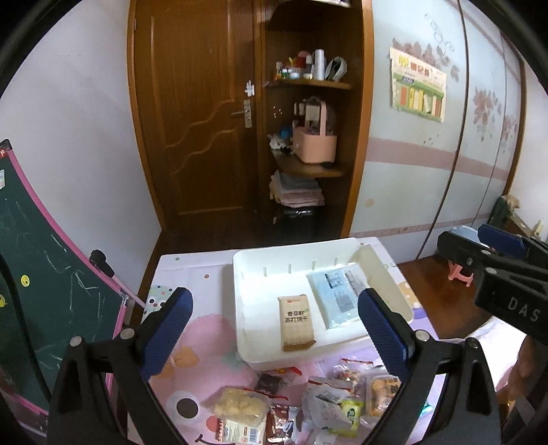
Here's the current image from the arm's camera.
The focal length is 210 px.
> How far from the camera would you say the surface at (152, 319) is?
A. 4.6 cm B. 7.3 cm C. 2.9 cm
B. 7.3 cm
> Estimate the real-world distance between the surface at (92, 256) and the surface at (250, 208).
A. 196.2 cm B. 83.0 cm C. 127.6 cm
C. 127.6 cm
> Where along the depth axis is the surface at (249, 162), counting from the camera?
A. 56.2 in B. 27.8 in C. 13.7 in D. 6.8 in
A. 56.2 in
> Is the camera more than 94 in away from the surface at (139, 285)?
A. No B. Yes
A. No
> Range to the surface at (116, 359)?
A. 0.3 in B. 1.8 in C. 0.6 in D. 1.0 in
B. 1.8 in
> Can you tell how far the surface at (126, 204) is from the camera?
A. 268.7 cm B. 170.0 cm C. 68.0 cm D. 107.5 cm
D. 107.5 cm
